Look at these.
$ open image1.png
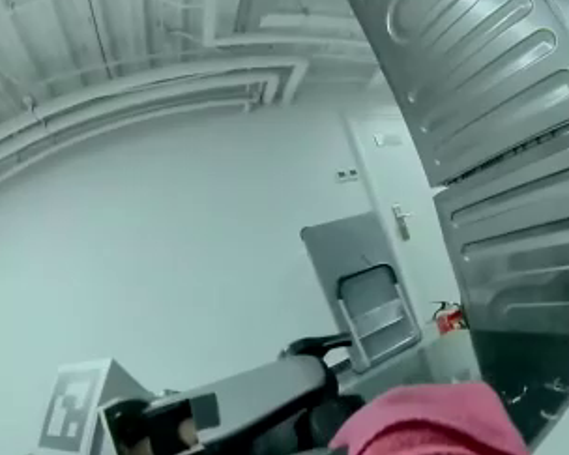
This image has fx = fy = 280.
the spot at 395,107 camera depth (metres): 2.79
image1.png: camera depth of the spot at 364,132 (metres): 2.59
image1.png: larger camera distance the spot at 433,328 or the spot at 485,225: spot at 433,328
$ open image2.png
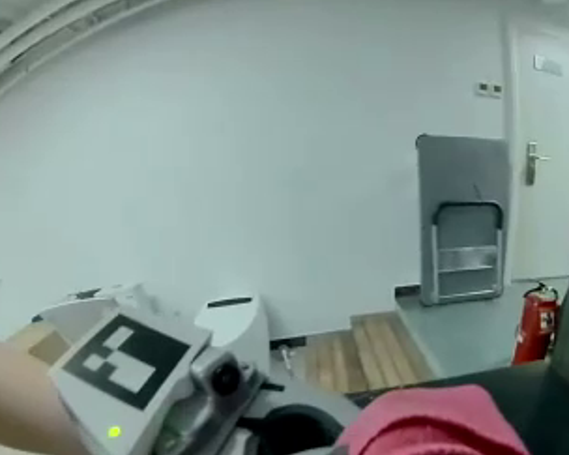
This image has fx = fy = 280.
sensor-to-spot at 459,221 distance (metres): 1.58
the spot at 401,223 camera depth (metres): 1.79
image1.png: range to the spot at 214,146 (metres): 2.22
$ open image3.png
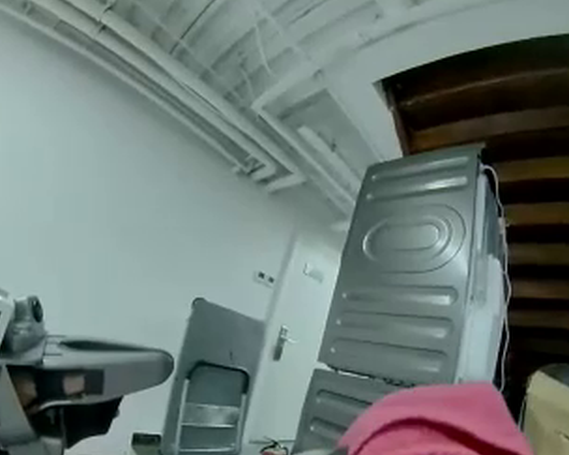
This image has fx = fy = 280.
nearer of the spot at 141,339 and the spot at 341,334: spot at 341,334
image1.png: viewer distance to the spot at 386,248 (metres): 2.08
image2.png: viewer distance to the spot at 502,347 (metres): 1.10
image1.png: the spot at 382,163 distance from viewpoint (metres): 2.53
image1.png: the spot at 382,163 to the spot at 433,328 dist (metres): 1.53
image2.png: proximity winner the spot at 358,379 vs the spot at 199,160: spot at 358,379
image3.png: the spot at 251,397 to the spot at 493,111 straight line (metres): 2.73
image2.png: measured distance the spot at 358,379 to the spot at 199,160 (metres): 1.64
